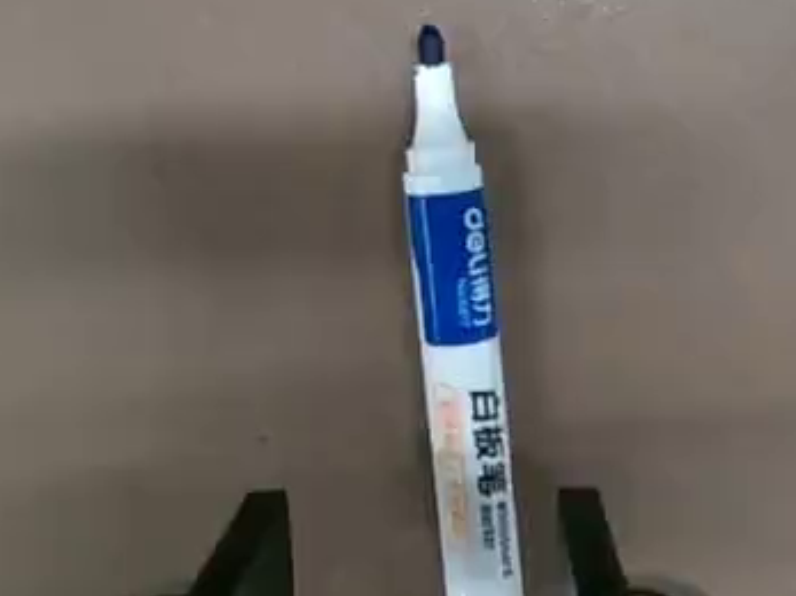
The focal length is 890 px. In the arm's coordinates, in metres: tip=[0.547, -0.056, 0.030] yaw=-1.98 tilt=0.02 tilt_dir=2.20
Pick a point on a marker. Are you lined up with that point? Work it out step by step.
Marker: at (441, 179)
Where the gripper would land: (433, 489)
Gap right in the image ≈ 0.003 m
Gap up in the image ≈ 0.059 m
Image right, in the arm's axes = (cos(yaw), sin(yaw)) = (cos(-1.98), sin(-1.98)) = (-0.398, -0.917)
Image up, in the arm's axes = (-sin(yaw), cos(yaw)) = (0.917, -0.398)
Move = gap right · image right + gap up · image up = 0.003 · (-0.398, -0.917) + 0.059 · (0.917, -0.398) = (0.053, -0.026) m
Target = tip + move = (0.547, -0.056) + (0.053, -0.026) = (0.600, -0.082) m
Length of the move = √(0.053² + (-0.026)²) = 0.059 m
Lined up (within 0.02 m)? 0.059 ≥ 0.02, so no
